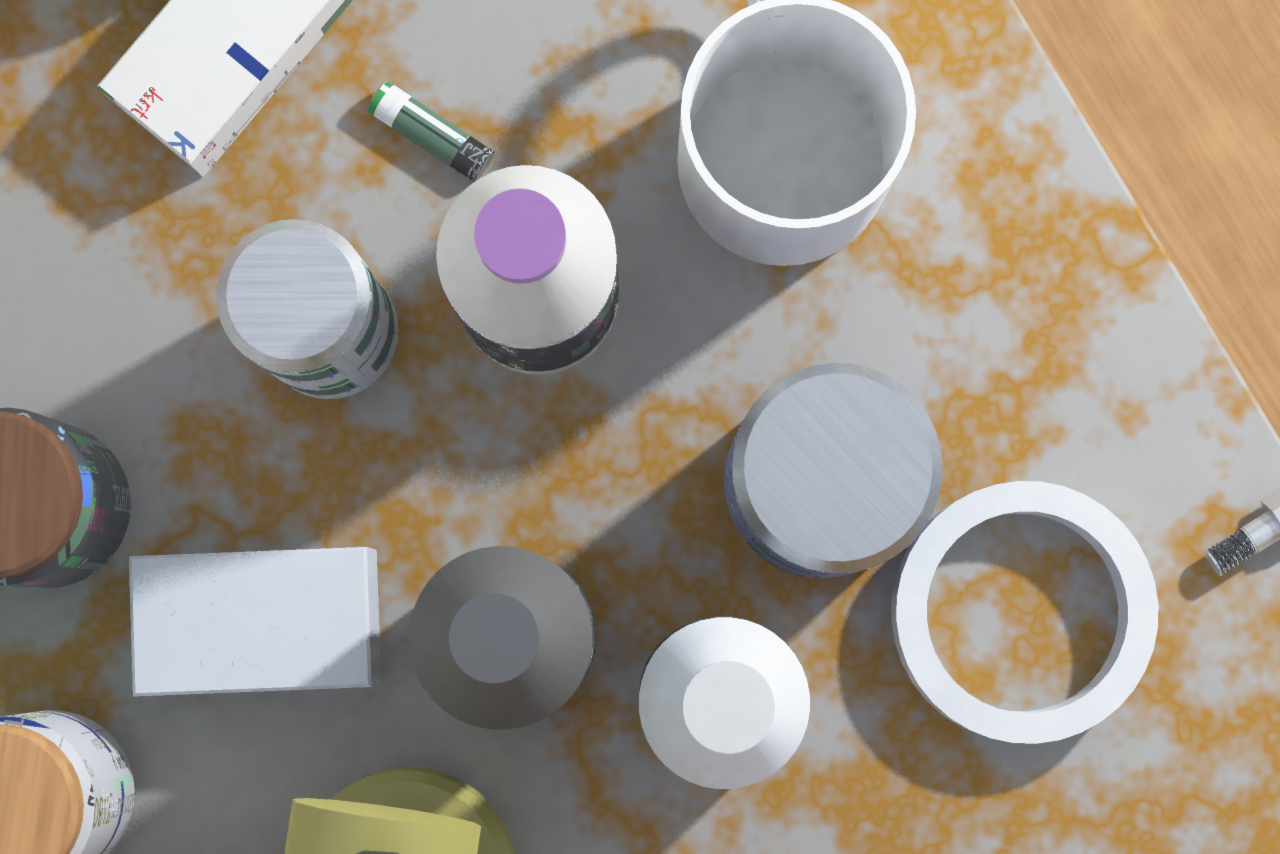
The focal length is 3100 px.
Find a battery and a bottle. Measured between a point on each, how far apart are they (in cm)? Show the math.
Battery: at (430, 131), depth ≈ 119.1 cm
Bottle: at (501, 637), depth ≈ 103.5 cm
Gap in the image plane ≈ 18.7 cm
Depth gap = 119.1 - 103.5 = 15.6 cm
Straight-line distance = sqrt(gap in the image plane^2 + depth gap^2) = sqrt(18.7^2 + 15.6^2) = 24.4 cm
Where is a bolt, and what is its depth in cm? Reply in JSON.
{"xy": [1248, 537], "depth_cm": 118.0}
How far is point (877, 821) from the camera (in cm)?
118.8
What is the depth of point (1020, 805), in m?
1.188
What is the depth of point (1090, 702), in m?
1.167
